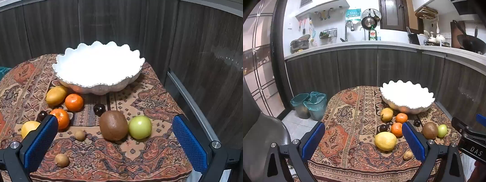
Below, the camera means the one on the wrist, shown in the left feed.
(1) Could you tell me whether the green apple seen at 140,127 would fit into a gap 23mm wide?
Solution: no
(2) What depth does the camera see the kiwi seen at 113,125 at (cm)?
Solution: 24.2cm
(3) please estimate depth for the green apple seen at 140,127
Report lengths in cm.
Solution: 24.5cm
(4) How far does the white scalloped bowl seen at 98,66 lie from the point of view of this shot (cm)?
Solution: 49.7cm
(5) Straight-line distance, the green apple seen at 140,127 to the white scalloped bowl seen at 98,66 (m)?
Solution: 0.302m
